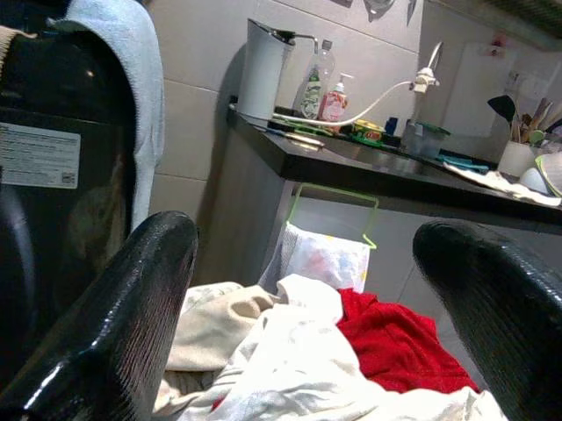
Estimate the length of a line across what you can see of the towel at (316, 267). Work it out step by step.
Actual size ≈ 16.6 cm
Opposite edges: (273, 256), (364, 280)
Size in pixels = √((364 - 273)² + (280 - 256)²) = 94 px
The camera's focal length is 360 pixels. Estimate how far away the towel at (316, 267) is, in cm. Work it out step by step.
Depth = focal length × actual size / size in pixels = 360 × 16.6 / 94 = 63.6 cm
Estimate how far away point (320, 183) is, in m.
0.650
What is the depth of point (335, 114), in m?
1.117
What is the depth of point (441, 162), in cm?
116.6
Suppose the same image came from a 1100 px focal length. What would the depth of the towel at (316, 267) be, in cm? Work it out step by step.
Depth = focal length × actual size / size in pixels = 1100 × 16.6 / 94 = 194.3 cm
